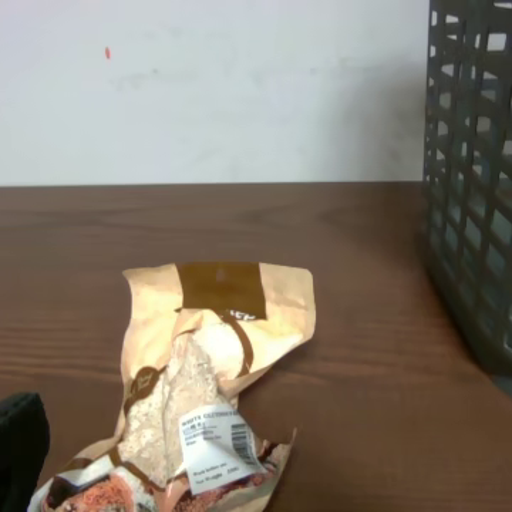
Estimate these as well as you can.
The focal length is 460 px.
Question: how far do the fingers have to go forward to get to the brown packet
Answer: ~8.5in

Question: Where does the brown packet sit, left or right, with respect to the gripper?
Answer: left

